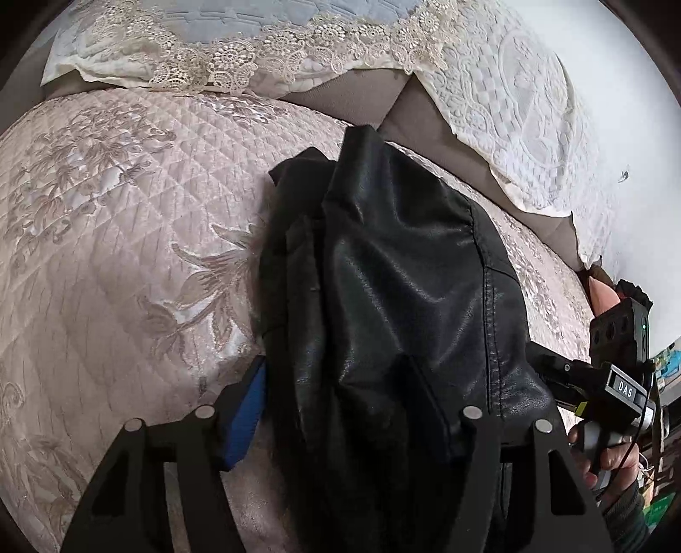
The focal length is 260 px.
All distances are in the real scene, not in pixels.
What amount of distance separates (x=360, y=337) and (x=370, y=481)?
60mm

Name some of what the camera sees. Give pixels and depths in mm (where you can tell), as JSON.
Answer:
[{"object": "quilted pink sofa cover", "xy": [106, 238]}, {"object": "pink cushion", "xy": [600, 293]}, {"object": "black leather garment", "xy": [395, 272], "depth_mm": 115}]

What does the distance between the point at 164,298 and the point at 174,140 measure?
0.559 ft

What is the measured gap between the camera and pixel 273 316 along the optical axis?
0.403 ft

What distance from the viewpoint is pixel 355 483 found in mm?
79

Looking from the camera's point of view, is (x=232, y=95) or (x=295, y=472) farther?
(x=232, y=95)

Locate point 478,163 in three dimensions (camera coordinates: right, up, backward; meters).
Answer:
(0.305, 0.269, -0.451)

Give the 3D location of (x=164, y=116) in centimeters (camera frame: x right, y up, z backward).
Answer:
(-18.9, 19.0, -19.1)

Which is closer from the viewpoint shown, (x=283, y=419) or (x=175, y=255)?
(x=283, y=419)

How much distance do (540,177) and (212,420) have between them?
30.72 inches

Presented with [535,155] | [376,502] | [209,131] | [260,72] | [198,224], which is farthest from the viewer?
[535,155]

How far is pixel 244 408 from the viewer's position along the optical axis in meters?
0.078

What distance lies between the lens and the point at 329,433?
0.088 metres

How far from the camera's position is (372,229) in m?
0.122

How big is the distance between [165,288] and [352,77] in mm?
412

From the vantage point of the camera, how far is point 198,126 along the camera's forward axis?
0.204 meters

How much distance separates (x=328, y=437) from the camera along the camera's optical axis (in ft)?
0.287

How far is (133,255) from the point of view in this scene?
0.359 ft
